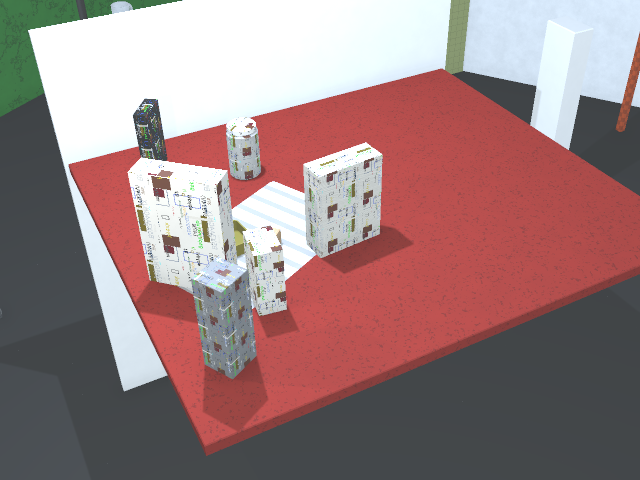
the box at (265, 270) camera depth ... 1.5m.
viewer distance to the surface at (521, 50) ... 4.4m.
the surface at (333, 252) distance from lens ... 1.7m.
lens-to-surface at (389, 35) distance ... 2.4m.
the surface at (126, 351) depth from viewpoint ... 2.6m.
